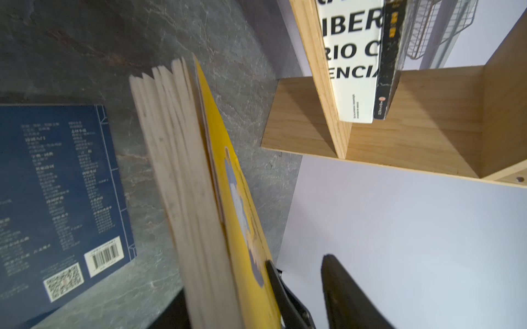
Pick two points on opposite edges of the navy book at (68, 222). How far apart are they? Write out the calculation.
True span: about 18.8 cm
Opposite edges: (68, 105), (68, 301)
Span in pixels = 301 - 105 = 196 px
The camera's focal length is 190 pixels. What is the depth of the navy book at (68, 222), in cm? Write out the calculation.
Distance = focal length * true span / span in pixels = 190 * 18.8 / 196 = 18.2 cm
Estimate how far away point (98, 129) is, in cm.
19.7
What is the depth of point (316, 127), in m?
0.438
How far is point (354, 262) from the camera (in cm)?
69.8
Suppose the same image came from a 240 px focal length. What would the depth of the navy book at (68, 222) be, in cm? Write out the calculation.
Distance = focal length * true span / span in pixels = 240 * 18.8 / 196 = 23.0 cm
